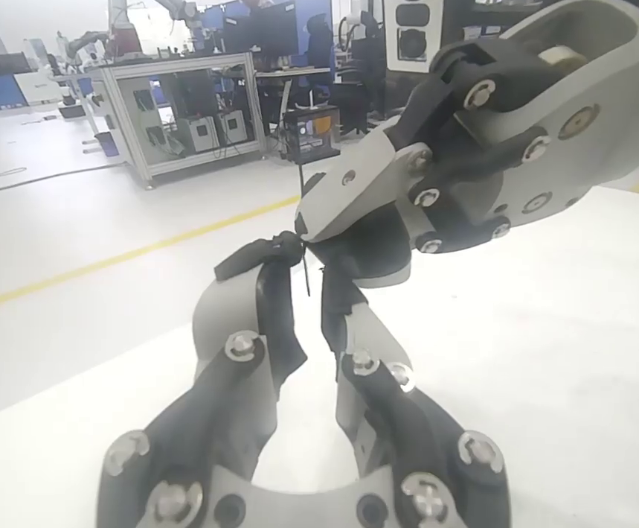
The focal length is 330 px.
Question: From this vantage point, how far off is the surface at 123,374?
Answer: 35.1 centimeters.

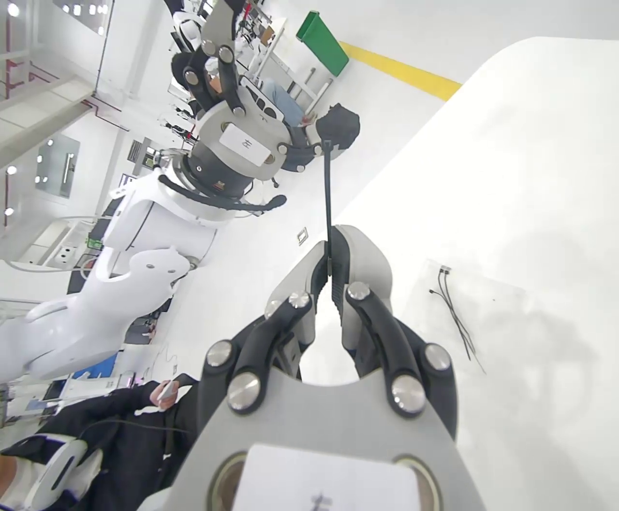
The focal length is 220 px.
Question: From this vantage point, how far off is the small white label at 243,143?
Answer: 18.1 centimeters.

